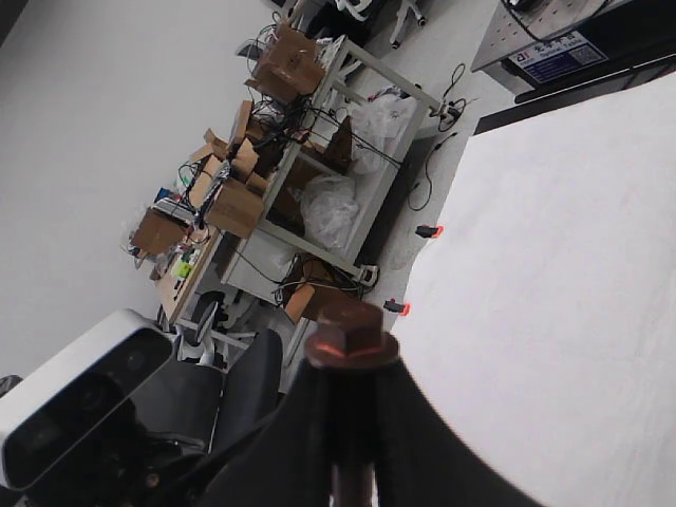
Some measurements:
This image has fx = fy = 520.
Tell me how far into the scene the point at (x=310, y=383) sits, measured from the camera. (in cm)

10.0 cm

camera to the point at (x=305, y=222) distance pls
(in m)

2.528 m

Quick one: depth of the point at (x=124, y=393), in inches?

6.9 in

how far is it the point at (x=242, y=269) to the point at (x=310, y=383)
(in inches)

97.6 in

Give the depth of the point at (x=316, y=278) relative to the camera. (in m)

2.460 m

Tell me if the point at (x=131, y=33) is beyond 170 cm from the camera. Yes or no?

yes

